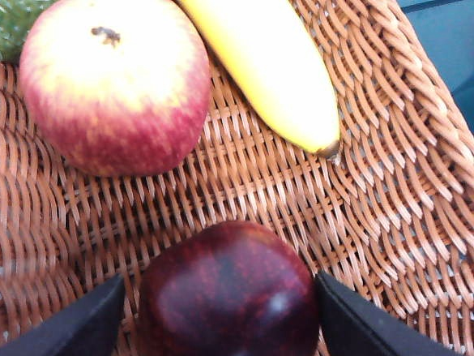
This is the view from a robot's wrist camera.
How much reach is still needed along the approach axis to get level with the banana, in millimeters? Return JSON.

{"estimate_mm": 64}

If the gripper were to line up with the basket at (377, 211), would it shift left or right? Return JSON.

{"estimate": "right"}

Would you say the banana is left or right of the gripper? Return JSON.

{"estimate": "right"}

